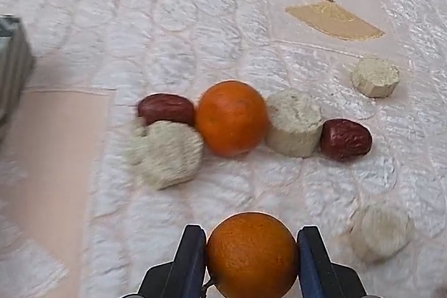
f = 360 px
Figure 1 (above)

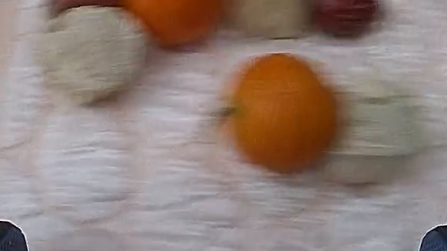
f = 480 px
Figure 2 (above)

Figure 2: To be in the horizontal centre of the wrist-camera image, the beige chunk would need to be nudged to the right.
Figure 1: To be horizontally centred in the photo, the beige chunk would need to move left.
